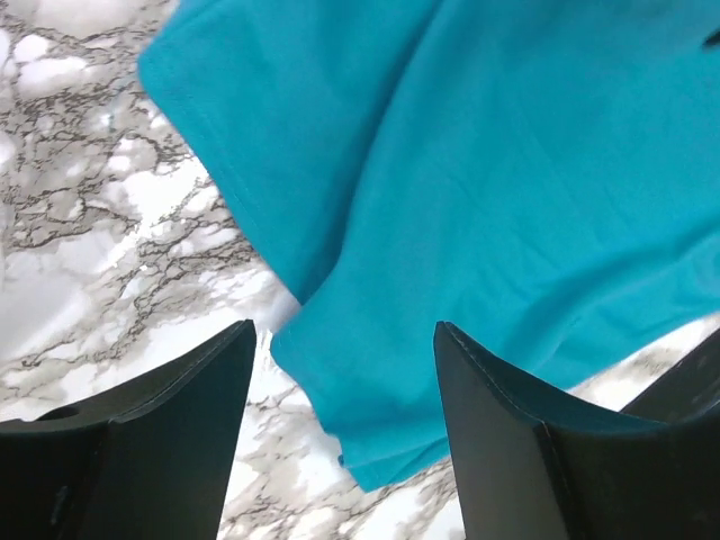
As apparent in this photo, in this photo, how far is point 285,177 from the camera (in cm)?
25.3

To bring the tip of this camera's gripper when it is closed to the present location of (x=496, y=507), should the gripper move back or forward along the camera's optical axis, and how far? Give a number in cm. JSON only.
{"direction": "back", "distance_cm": 6.5}

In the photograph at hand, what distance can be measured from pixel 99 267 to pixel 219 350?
0.567ft

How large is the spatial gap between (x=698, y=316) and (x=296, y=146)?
0.34m

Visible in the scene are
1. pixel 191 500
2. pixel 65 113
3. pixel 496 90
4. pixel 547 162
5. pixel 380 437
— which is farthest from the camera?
pixel 380 437

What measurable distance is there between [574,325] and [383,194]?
0.17 meters

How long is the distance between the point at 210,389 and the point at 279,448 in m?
0.21

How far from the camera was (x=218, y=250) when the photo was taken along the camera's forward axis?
0.26m

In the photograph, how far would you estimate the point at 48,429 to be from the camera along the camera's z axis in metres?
0.06

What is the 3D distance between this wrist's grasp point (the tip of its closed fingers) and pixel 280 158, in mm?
138

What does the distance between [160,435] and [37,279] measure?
0.21 meters

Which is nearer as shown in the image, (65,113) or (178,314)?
(65,113)

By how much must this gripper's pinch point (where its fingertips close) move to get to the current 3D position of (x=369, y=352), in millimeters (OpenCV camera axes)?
(11, 31, 134)

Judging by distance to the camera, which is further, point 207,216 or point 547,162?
point 547,162

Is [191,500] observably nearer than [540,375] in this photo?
Yes

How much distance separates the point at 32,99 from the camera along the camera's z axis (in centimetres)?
21.8

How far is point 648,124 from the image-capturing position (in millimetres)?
291

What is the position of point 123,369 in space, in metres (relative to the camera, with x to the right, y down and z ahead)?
(-0.144, 0.057, 0.263)

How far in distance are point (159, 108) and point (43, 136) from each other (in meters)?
0.06

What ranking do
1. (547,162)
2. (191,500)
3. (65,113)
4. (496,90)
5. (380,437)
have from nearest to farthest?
(191,500), (65,113), (496,90), (547,162), (380,437)

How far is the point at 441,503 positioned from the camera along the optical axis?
0.35 m

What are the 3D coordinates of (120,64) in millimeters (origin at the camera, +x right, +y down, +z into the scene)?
(-124, -108, 223)

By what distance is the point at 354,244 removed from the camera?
0.26m

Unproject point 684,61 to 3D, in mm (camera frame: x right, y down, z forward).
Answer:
(208, -139, 283)

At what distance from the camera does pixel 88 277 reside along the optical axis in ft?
0.81

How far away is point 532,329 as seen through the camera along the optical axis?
31.0cm

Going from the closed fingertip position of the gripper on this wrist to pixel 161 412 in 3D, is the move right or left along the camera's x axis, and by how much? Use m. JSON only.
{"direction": "left", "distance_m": 0.032}
